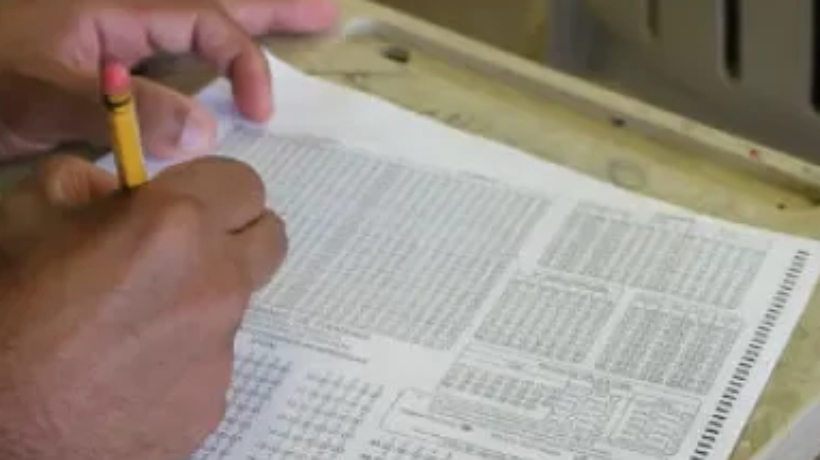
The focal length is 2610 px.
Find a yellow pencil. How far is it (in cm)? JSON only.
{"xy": [123, 123], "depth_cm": 94.0}
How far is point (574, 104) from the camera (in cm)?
104.0
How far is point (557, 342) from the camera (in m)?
0.928
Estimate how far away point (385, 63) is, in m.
1.073
